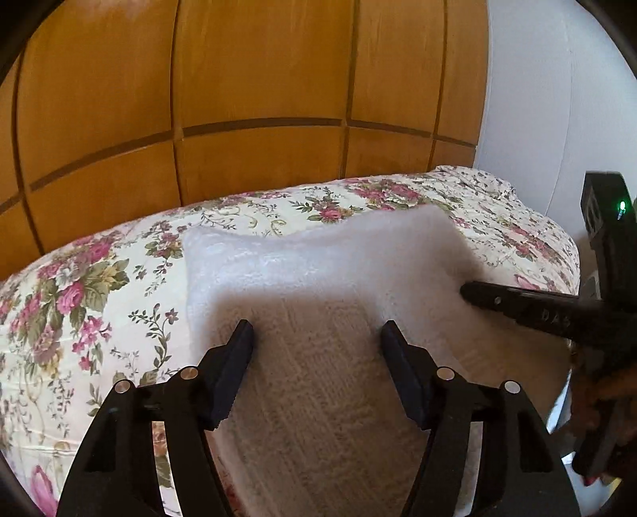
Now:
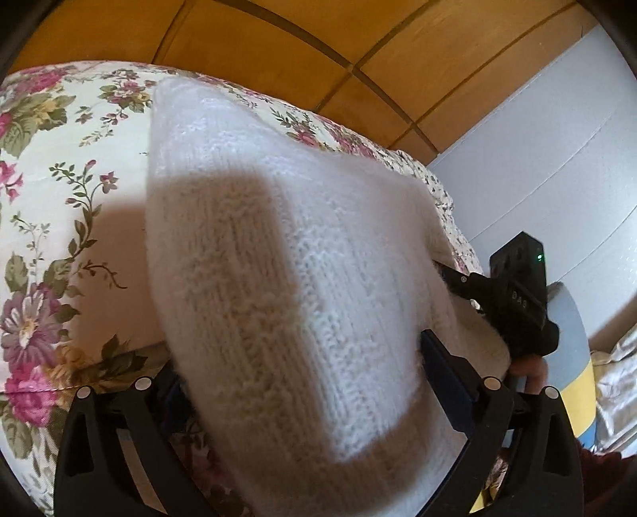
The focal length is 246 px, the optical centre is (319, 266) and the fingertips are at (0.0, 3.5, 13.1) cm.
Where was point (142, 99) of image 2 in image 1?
[179, 246]
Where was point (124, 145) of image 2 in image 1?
[176, 287]
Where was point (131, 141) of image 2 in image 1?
[180, 282]
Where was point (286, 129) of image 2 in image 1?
[308, 214]
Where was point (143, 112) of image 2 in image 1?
[183, 256]
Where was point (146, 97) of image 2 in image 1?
[182, 243]
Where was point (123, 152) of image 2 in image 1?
[177, 292]
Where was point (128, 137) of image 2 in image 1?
[177, 280]
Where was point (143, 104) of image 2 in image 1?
[180, 250]
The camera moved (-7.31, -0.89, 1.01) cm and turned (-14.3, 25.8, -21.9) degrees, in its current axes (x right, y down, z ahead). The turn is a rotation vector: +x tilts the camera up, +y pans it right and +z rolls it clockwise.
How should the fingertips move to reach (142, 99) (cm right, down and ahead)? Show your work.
In image 1: (179, 246)
Lens distortion: too large to triangulate
Depth ≈ 14.0 cm
Right of the camera ≈ -16.2 cm
Down from the camera ≈ -15.3 cm
From the fingertips = (right, down, depth) − fingertips = (-16.2, -15.3, 14.0) − (0.0, 3.5, 13.1) = (-16.2, -18.8, 0.9) cm
Between the fingers? no
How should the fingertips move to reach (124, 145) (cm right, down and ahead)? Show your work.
In image 1: (176, 287)
Lens distortion: too large to triangulate
Depth ≈ 11.6 cm
Right of the camera ≈ -13.8 cm
Down from the camera ≈ -8.5 cm
From the fingertips = (right, down, depth) − fingertips = (-13.8, -8.5, 11.6) − (0.0, 3.5, 13.1) = (-13.8, -12.0, -1.5) cm
Between the fingers? no
